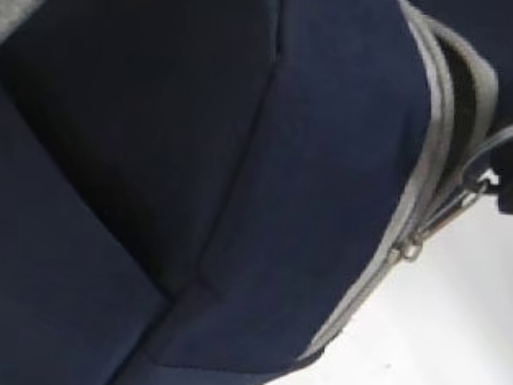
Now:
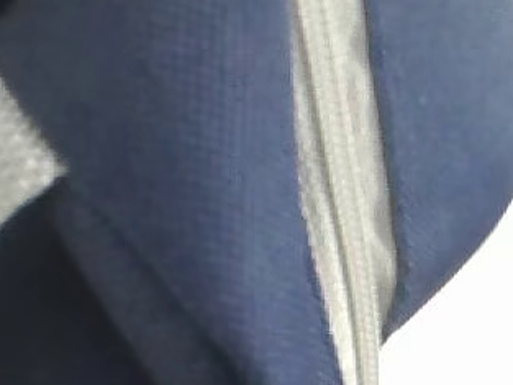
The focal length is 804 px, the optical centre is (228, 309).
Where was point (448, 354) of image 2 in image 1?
out of view
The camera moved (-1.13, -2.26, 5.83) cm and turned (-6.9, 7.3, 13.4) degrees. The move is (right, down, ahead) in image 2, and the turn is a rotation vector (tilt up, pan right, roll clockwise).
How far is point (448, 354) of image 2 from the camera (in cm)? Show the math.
Same point in image 1: out of view, so can't triangulate
Depth by eye ≈ 47.4 cm
